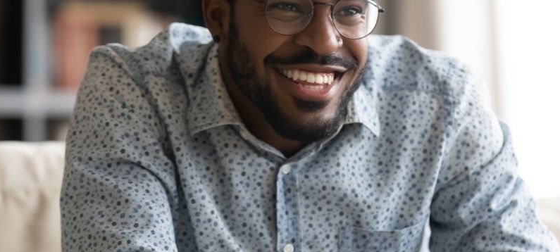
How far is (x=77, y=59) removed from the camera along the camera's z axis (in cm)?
385

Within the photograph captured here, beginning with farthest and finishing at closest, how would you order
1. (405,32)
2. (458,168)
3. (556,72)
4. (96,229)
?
1. (405,32)
2. (556,72)
3. (458,168)
4. (96,229)

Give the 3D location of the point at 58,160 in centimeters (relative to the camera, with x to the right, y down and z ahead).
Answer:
(-41, 6, 177)

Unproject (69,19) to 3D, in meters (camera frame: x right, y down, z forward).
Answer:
(-0.84, -0.42, 3.84)

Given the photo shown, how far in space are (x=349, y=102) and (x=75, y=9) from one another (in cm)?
262

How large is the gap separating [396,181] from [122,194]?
0.44 m

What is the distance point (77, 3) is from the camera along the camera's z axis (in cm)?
387

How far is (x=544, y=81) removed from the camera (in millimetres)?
2927

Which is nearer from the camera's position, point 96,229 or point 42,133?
point 96,229

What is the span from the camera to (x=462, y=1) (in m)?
3.32

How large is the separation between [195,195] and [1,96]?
250 centimetres

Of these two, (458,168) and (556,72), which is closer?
(458,168)

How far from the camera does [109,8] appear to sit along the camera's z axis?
3.89m

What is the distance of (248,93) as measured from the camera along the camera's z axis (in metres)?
1.44

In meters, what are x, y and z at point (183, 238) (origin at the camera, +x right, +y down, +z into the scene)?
(-0.15, 0.17, 1.45)

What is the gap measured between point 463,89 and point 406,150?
142 mm

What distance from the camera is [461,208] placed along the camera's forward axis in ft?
4.80

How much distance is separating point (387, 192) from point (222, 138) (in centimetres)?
27

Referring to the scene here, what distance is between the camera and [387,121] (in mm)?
1511

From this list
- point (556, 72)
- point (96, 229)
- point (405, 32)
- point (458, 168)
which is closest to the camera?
point (96, 229)

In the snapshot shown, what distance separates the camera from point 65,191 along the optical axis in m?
1.33

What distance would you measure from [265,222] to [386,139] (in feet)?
0.77

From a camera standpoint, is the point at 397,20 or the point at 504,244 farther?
the point at 397,20
